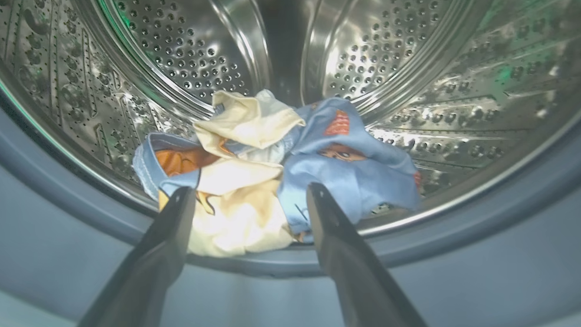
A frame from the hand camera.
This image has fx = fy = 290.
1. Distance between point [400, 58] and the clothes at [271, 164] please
32.5 centimeters
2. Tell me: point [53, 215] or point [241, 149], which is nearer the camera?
Point [53, 215]
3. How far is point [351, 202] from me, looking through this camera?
17.9 centimeters
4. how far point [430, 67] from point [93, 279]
42.5 centimeters
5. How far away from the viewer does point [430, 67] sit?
39.4 centimeters
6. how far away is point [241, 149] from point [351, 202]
7.7 centimeters
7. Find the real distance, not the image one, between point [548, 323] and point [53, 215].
22.7 centimeters
